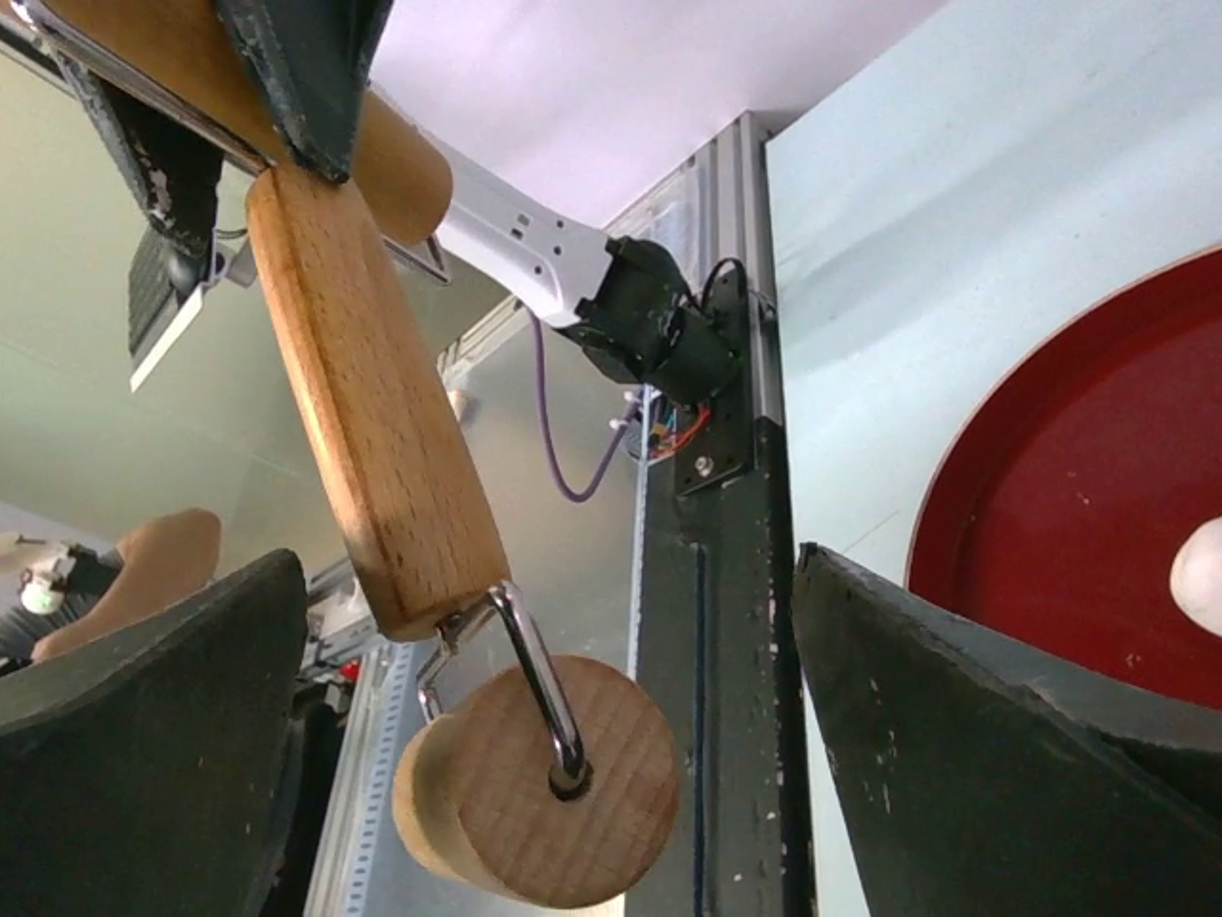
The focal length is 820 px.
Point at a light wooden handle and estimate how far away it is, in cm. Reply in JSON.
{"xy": [375, 409], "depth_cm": 13.4}
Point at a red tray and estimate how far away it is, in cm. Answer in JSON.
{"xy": [1173, 419], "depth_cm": 37.1}
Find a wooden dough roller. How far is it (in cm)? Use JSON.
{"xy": [554, 851], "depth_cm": 9.5}
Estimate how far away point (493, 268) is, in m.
0.547
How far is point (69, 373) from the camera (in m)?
1.639
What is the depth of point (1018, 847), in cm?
7.7
